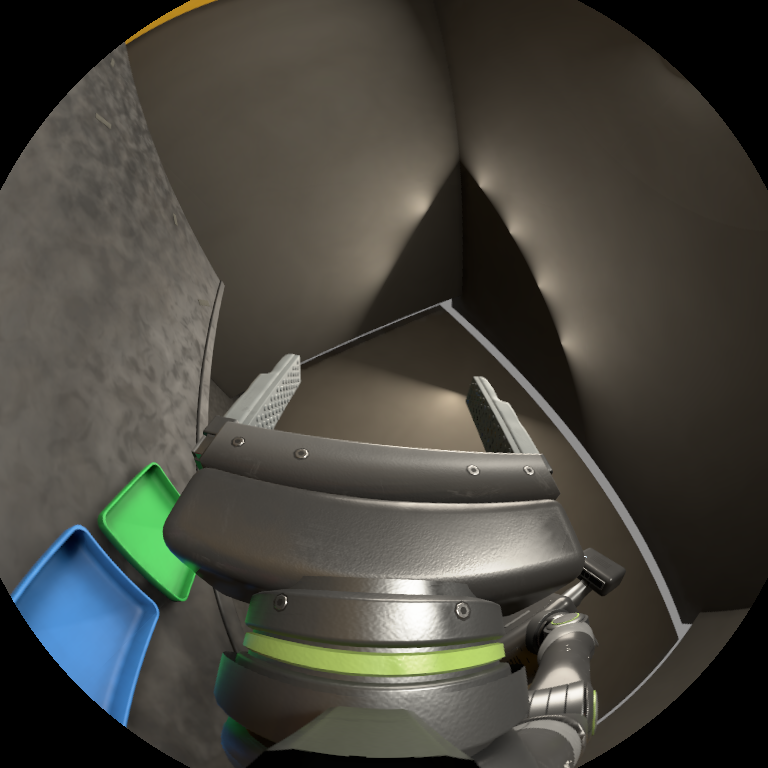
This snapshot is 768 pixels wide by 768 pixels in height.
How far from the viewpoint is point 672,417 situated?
71.0 cm

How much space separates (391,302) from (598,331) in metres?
1.548

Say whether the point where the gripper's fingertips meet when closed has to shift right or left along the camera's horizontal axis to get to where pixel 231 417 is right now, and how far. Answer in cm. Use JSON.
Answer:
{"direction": "left", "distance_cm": 6.5}

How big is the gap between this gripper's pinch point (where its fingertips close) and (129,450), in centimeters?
26.8

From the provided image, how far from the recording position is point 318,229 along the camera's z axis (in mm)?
1393

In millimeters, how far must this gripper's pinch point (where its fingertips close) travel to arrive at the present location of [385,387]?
1841

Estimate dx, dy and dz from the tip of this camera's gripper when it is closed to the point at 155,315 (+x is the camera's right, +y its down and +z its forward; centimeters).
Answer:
(-35.7, -10.3, 11.8)

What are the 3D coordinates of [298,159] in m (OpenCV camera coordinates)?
(-0.480, -1.261, 1.012)

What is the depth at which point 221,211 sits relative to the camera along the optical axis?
1035mm

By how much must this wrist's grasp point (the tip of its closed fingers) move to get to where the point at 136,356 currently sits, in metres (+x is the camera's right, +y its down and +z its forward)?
(-0.314, -0.032, 0.056)

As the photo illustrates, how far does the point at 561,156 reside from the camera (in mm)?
692

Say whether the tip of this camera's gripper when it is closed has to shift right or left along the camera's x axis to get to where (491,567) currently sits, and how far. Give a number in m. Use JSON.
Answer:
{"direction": "right", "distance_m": 0.022}

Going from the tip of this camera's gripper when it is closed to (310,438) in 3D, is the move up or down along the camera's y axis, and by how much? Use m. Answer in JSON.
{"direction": "down", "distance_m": 0.020}

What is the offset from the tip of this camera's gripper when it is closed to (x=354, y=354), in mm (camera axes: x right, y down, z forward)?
(-263, -258, 2113)

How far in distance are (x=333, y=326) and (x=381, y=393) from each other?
65.1 cm

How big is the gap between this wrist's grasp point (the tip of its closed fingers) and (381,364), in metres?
1.995

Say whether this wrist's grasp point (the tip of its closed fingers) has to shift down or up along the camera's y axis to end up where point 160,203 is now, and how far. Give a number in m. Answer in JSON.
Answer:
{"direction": "up", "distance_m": 0.400}

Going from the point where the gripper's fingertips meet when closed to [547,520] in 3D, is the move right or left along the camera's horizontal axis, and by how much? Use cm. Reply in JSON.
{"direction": "right", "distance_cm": 4.3}

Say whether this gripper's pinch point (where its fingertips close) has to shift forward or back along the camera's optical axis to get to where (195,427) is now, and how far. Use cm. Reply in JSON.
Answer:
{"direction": "forward", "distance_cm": 14.6}

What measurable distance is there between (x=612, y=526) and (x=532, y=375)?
1316mm
